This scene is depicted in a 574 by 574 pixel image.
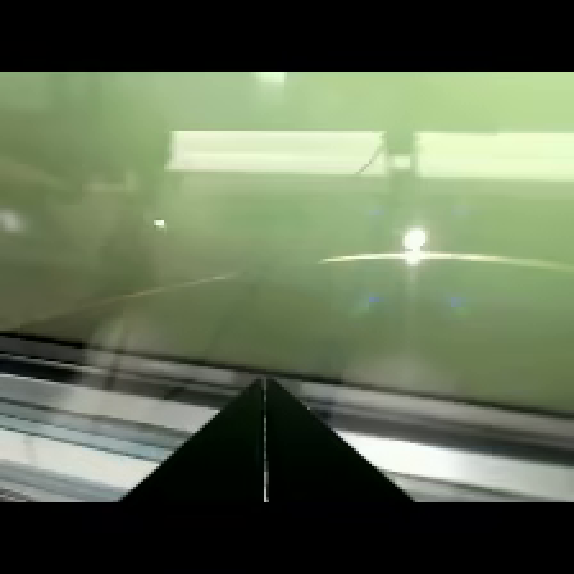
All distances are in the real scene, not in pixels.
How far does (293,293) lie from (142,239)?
8.6 centimetres

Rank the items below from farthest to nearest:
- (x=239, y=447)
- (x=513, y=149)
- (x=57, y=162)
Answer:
(x=57, y=162) > (x=513, y=149) > (x=239, y=447)

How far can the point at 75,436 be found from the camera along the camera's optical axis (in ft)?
1.460

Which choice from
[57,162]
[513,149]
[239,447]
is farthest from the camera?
[57,162]

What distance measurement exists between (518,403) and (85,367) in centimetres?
26.7

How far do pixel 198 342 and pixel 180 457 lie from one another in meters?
0.204

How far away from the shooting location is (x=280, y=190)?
0.872ft

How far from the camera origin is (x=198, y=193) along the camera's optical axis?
0.283 metres

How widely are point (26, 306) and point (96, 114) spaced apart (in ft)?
0.522

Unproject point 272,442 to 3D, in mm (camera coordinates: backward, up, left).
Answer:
(-175, -37, -7)

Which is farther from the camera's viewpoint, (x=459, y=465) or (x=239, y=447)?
(x=459, y=465)

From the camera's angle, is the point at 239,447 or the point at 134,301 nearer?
the point at 239,447

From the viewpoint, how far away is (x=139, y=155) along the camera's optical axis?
28.2 cm

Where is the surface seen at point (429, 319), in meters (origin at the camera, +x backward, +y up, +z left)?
(-0.281, 0.000, -0.086)

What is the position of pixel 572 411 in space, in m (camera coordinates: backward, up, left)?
(-0.283, -0.044, -0.155)

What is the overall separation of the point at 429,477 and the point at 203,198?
0.197m

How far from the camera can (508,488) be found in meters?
0.313

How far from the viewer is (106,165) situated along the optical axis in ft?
0.961

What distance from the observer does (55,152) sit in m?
0.300

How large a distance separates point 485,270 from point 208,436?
16.1cm

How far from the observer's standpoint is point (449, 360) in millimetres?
291

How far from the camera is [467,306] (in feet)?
0.884

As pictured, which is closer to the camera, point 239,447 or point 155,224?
point 239,447
